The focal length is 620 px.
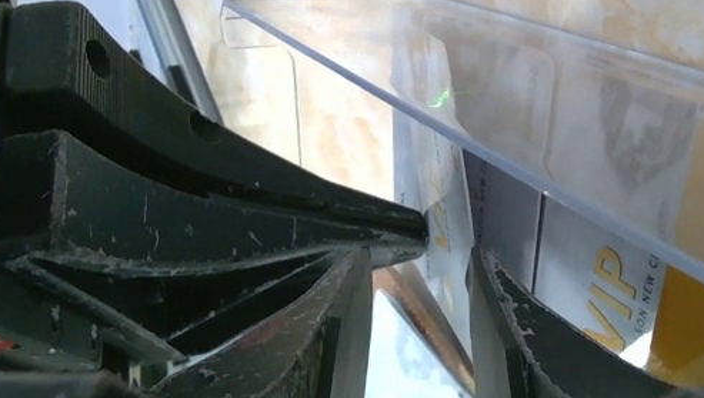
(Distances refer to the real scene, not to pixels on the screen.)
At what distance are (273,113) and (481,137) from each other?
0.235 m

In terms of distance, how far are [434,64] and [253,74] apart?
0.240m

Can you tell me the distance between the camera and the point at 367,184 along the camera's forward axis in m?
0.268

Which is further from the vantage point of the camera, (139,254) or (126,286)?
(126,286)

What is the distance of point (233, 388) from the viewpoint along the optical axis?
2.86 inches

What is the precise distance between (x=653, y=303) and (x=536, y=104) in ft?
0.165

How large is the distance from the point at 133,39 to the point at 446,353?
67.3 cm

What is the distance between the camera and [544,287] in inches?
5.89

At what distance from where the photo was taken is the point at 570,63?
0.135 meters

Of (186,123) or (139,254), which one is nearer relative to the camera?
(139,254)

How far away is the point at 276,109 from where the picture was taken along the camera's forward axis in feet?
1.176

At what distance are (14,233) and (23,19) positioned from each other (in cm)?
4.3

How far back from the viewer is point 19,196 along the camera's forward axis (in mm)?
107

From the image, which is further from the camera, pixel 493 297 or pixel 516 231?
pixel 516 231

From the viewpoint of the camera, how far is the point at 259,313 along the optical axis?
19.2cm

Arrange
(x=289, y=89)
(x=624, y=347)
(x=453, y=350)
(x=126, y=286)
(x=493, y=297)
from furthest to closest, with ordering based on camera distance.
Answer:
(x=289, y=89) > (x=453, y=350) > (x=126, y=286) > (x=624, y=347) > (x=493, y=297)

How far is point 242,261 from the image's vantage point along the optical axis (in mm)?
150

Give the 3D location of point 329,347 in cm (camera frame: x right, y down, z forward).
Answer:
(-0.3, 2.1, 9.0)

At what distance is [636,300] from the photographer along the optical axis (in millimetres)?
122

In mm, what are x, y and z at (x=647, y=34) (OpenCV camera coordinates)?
(62, -34, 121)

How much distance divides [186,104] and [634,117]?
0.333 ft

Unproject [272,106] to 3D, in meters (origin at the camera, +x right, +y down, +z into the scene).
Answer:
(-0.044, -0.053, 0.361)

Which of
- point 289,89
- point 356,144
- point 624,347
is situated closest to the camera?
point 624,347
